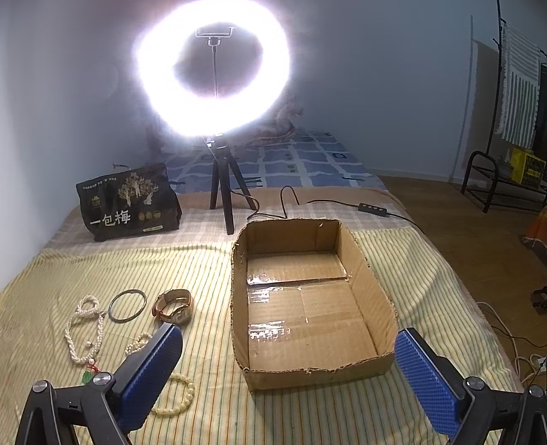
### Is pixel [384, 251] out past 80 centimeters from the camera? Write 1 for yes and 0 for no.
0

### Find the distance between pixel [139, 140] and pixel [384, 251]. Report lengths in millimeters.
1176 millimeters.

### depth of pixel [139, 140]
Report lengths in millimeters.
1092 millimeters.

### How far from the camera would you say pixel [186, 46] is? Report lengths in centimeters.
38.5 centimeters.

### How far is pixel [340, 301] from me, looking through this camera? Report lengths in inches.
13.6 inches.

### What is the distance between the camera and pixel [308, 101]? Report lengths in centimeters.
160.3 centimeters.

